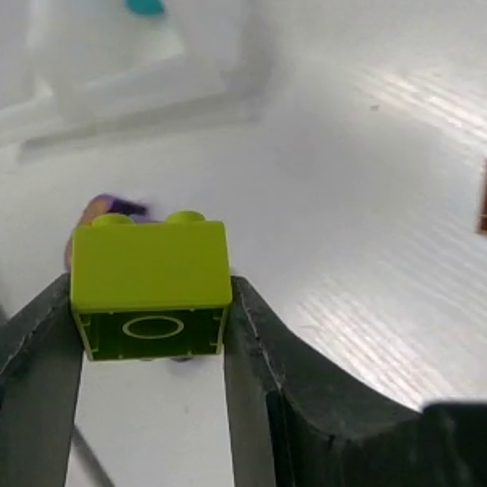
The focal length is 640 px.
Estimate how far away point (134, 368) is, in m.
0.41
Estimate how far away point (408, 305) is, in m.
0.30
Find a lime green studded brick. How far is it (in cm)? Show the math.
Position in the image: (152, 291)
Opposite edges: (71, 289), (230, 282)
Apparent size = √((230 − 71)² + (289 − 282)²) = 159 px
Real size ≈ 3.2 cm
Distance = focal length × real size / apparent size = 640 × 3.2 / 159 = 12.9 cm
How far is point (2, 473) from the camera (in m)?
0.08
